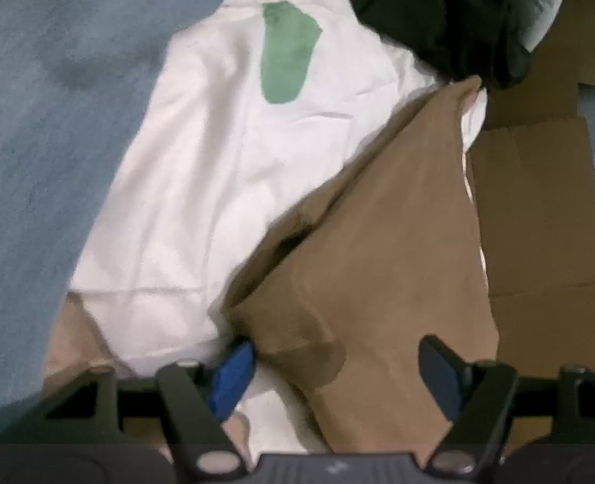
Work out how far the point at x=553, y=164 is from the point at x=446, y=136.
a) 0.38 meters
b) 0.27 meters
a
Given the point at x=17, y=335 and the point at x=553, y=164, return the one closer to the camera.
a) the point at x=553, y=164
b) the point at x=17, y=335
b
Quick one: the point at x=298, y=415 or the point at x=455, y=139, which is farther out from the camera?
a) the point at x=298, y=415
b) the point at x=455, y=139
b
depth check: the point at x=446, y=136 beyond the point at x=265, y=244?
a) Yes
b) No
a
